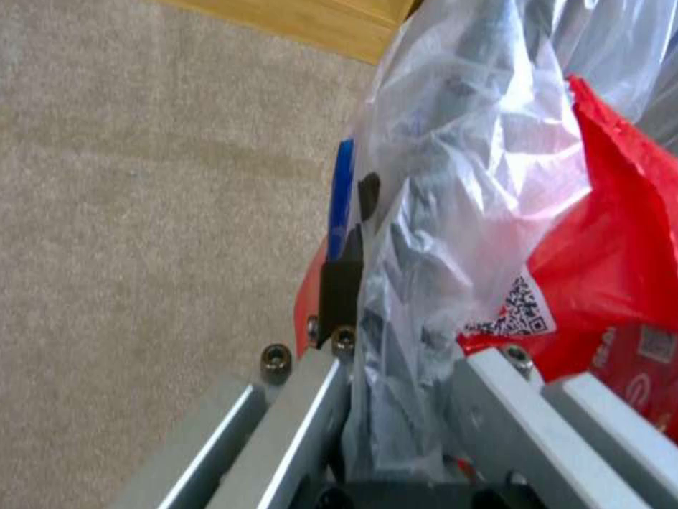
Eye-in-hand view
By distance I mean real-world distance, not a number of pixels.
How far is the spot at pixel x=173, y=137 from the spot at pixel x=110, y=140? Looks like 7.9 cm.
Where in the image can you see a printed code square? x=530, y=310
